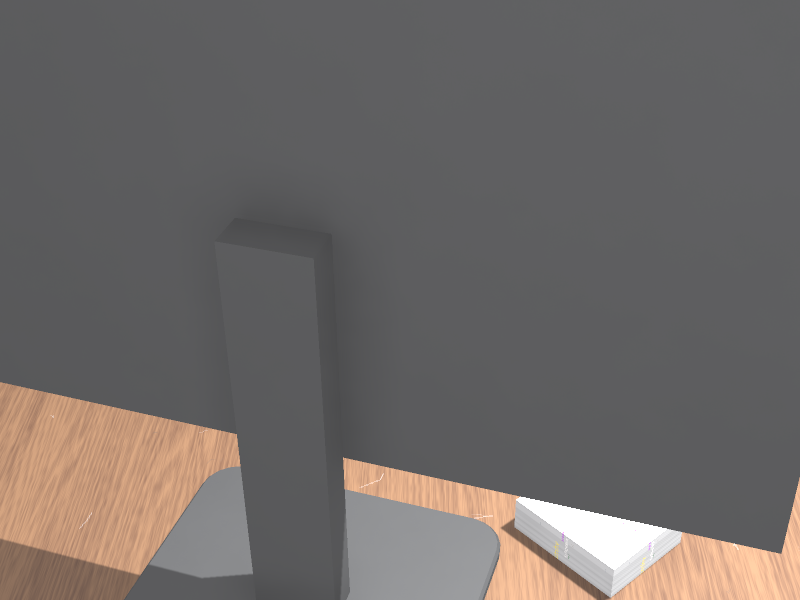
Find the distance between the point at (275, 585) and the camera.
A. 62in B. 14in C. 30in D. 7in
C. 30in
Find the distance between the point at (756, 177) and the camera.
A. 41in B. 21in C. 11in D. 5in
B. 21in
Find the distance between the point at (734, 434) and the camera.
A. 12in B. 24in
B. 24in
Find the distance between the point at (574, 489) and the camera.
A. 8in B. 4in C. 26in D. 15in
C. 26in
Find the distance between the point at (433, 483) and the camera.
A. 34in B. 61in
A. 34in
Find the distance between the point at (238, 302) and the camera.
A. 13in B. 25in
B. 25in
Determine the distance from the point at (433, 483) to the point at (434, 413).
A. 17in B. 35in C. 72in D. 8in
D. 8in
